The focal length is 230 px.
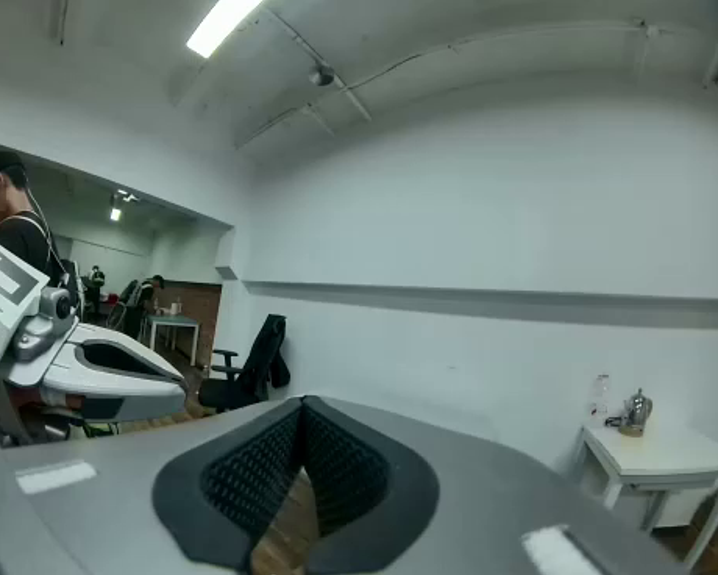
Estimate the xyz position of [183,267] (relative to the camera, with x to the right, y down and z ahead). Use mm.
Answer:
(-3306, -366, 3652)

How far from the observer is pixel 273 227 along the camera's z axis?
7.756 feet

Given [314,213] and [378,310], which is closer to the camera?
[378,310]

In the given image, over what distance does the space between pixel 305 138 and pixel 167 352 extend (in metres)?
4.222

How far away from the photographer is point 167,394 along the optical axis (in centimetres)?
13.4

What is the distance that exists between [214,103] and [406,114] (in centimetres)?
199.6

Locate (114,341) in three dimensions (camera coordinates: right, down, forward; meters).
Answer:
(-0.194, 0.047, 0.124)

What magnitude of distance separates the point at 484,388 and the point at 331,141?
2456 millimetres

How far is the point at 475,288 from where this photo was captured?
138.5 cm

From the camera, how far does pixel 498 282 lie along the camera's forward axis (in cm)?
132.4

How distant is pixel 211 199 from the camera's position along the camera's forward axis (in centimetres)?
218.4

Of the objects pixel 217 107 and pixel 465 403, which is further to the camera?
pixel 217 107

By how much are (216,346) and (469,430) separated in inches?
108.26

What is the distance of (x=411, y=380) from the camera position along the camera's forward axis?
63.89 inches

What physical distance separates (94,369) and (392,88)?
235.9cm

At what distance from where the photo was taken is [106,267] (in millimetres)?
3851

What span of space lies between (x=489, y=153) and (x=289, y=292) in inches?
81.36

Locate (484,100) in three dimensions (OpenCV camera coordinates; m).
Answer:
(1.017, -1.369, 1.449)

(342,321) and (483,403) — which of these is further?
(342,321)

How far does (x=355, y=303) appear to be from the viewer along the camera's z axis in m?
1.931

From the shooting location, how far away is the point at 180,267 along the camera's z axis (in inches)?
147.42
